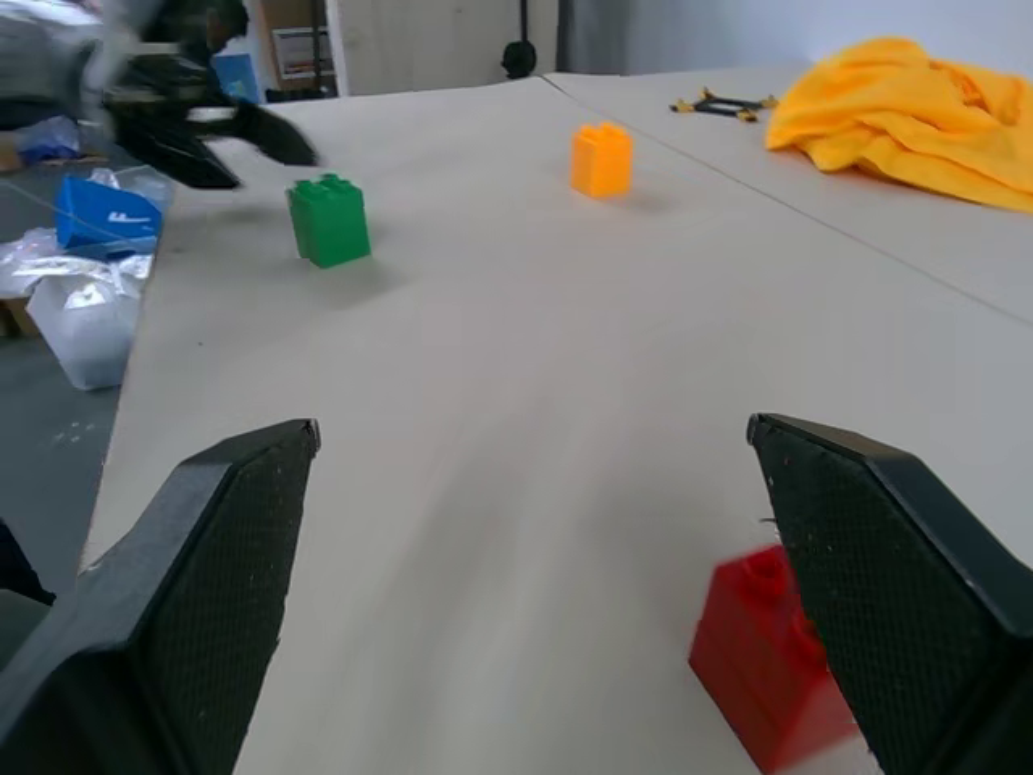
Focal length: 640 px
Input: Would the green cube seen at [328, 209] be narrow enough to fit between fingers spread 6.1 centimetres apart? Yes or no?
Output: Yes.
Input: right or left: where does the red cube seen at [759, 687] have to go to get to the green cube seen at [328, 209]?
Output: Left.
Input: For the red cube seen at [759, 687] to reach the green cube seen at [328, 209], which vertical direction in the image does it need to move?
Output: Up.
Input: camera-relative depth of the green cube seen at [328, 209] versus the red cube seen at [759, 687]: closer or farther?
Output: Farther.
